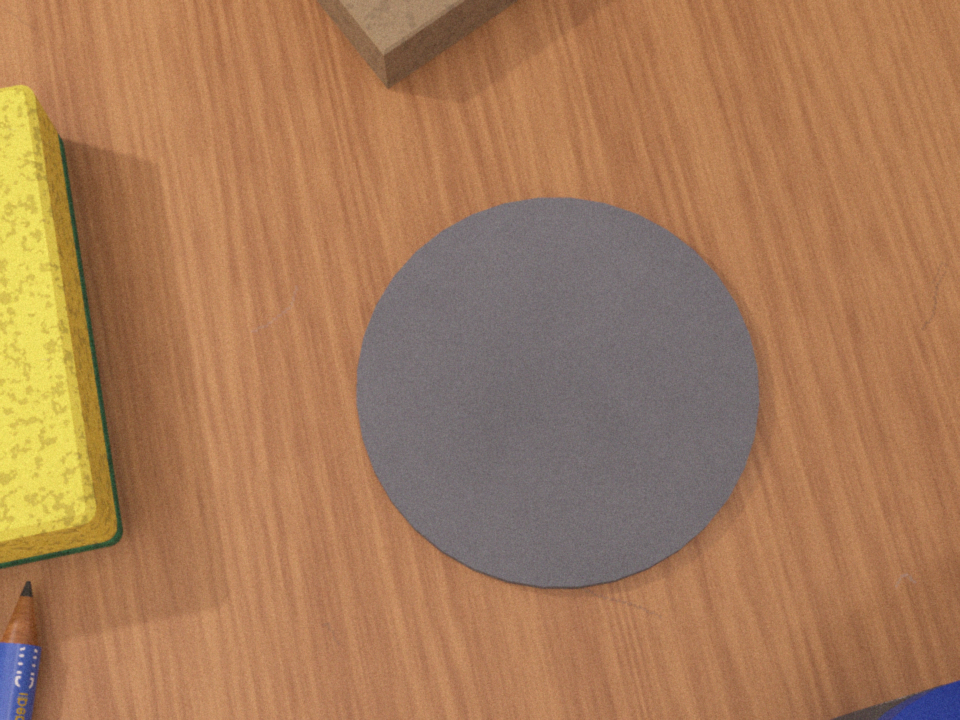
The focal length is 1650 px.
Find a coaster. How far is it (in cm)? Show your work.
Location: (557, 393)
Endpoints: (357, 393), (758, 393)
Span in pixels = 758 - 357 = 401 px
True span ≈ 10.1 cm
Depth = focal length · true span / span in pixels = 1650 · 10.1 / 401 = 41.6 cm
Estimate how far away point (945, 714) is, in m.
0.289
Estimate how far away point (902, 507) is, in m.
0.412
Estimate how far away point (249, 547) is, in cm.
40.9
